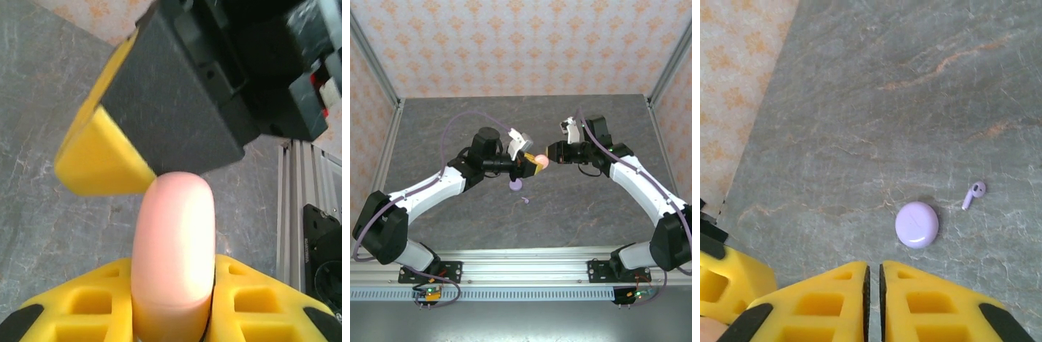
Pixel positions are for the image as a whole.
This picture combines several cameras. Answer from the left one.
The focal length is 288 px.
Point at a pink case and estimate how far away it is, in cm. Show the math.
Pixel: (172, 254)
Edge pixels: (132, 257), (215, 257)
Size in pixels = 215 - 132 = 83 px
True size ≈ 2.0 cm
Distance from the camera = focal length * true size / size in pixels = 288 * 2.0 / 83 = 6.9 cm
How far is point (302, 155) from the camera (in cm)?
61.7
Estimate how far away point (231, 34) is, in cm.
10.0
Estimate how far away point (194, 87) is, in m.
0.10
